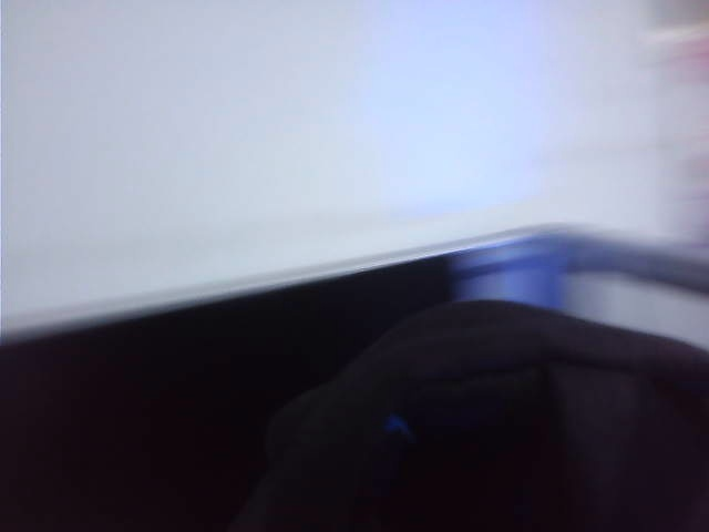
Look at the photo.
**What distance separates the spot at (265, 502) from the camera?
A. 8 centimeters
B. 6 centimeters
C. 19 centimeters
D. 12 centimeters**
A

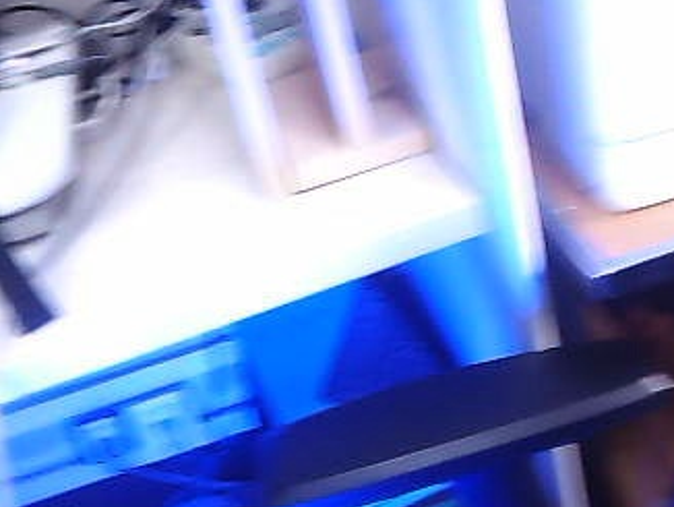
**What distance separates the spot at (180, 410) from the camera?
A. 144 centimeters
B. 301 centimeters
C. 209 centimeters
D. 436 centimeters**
A

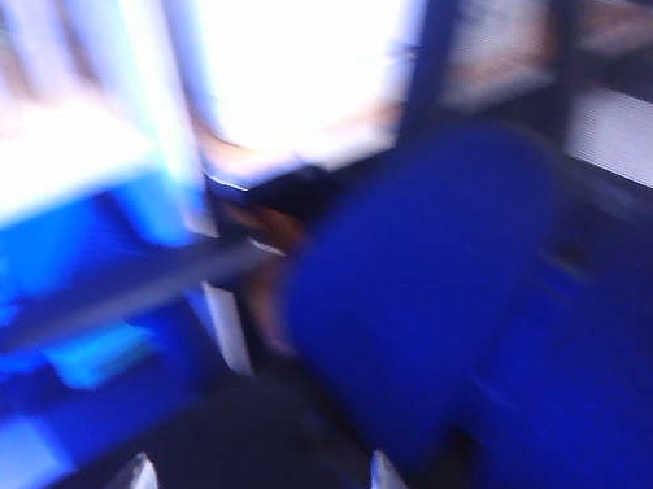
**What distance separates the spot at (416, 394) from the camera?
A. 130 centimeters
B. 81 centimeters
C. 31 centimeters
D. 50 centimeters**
D

